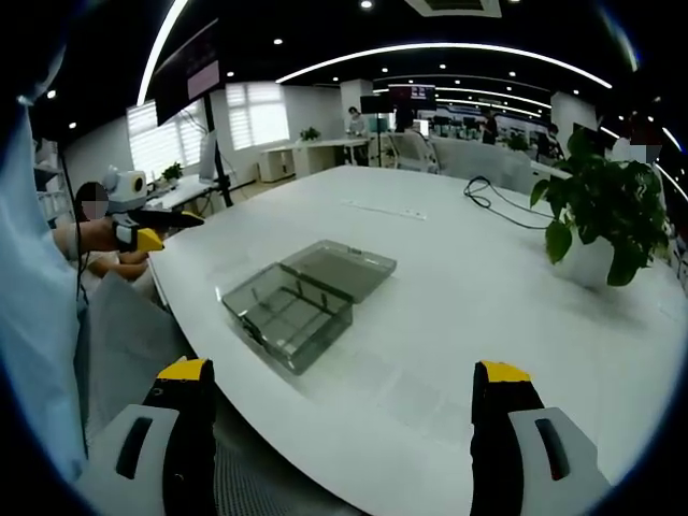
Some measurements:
**Question:** What is the depth value of the surface at (423, 171)?
**Answer:** 6.3 ft

**Question:** depth check: the surface at (259, 120) beyond the surface at (275, 449)? (Y/N)
**Answer:** Y

**Question:** Determine whether the surface at (340, 335) is positioned farther from the camera than the surface at (291, 167). (Y/N)
**Answer:** N

